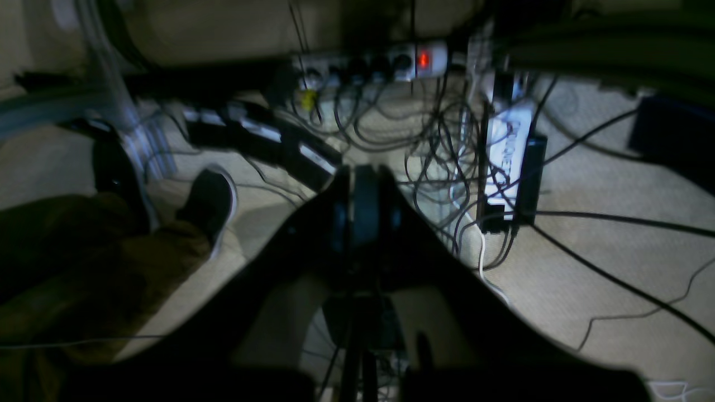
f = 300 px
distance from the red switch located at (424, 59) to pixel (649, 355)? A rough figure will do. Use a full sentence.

Taking depth into account, the red switch located at (424, 59) and pixel (649, 355) are 30 inches apart.

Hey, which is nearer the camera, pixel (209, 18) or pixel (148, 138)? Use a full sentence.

Looking at pixel (209, 18) and pixel (148, 138), what sits nearer the lens is pixel (209, 18).

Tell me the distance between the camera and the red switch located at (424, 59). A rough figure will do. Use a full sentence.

The estimated depth of the red switch located at (424, 59) from the camera is 15 inches.

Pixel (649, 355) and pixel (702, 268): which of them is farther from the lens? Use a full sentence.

When pixel (649, 355) and pixel (702, 268) are compared by camera distance, the farther is pixel (649, 355).

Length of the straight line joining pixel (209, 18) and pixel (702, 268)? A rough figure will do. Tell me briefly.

Going straight from pixel (209, 18) to pixel (702, 268) covers 35 inches.

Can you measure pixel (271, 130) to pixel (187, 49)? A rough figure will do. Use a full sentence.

A straight line from pixel (271, 130) to pixel (187, 49) would be 6 inches long.

